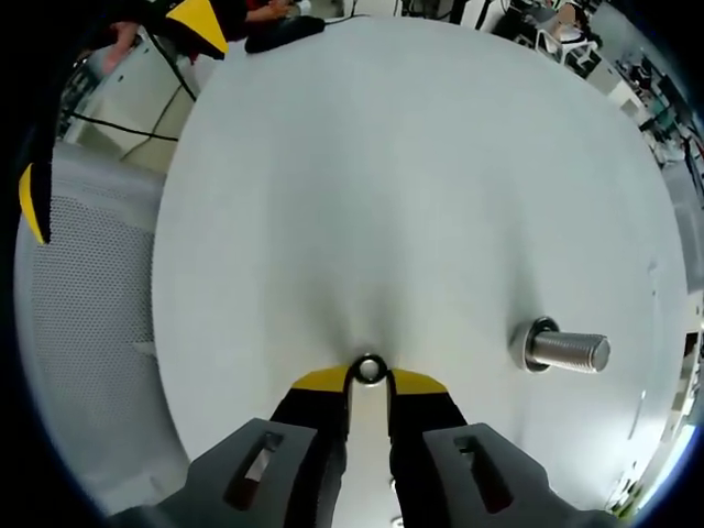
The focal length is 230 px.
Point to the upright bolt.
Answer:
[562, 350]

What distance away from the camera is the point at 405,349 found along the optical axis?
12.4 cm

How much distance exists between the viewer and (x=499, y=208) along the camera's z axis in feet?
0.449

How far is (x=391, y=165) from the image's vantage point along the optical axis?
0.143 meters

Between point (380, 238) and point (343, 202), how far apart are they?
3.1 centimetres

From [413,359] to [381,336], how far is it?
0.023 metres

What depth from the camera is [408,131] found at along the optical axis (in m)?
0.148

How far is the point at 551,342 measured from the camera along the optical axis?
91mm

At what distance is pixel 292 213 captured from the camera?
5.45 inches

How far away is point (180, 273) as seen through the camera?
0.441ft

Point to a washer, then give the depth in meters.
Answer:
(371, 369), 0.120 meters

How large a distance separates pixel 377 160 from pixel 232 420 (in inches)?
8.01

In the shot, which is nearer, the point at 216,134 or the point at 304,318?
the point at 304,318

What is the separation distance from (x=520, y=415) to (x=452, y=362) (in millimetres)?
79

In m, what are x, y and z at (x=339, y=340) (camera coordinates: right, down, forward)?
(-0.012, 0.040, 0.126)

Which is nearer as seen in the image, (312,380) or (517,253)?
(312,380)

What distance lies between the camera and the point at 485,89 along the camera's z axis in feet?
0.521

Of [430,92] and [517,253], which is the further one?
[430,92]

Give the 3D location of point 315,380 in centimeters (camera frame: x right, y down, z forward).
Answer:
(-1.9, 4.6, 8.9)
